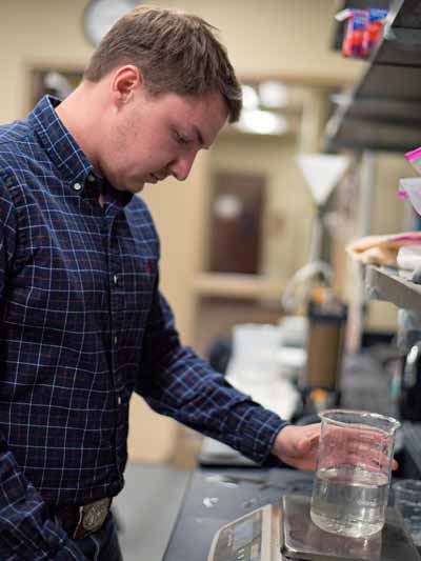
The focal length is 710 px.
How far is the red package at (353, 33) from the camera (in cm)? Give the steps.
Opposite edges: (352, 8), (351, 58)
True span ≈ 11.4 cm
Span in pixels = sqrt((352 - 351)^2 + (58 - 8)^2) = 50 px
Depth = focal length * true span / span in pixels = 710 * 11.4 / 50 = 161.9 cm
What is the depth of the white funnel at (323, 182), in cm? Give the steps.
Opposite edges: (297, 161), (349, 161)
True span ≈ 23.7 cm
Span in pixels = 349 - 297 = 52 px
Depth = focal length * true span / span in pixels = 710 * 23.7 / 52 = 323.6 cm
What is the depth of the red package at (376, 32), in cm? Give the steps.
Opposite edges: (375, 7), (367, 57)
True span ≈ 11.3 cm
Span in pixels = sqrt((375 - 367)^2 + (57 - 7)^2) = 51 px
Depth = focal length * true span / span in pixels = 710 * 11.3 / 51 = 157.3 cm
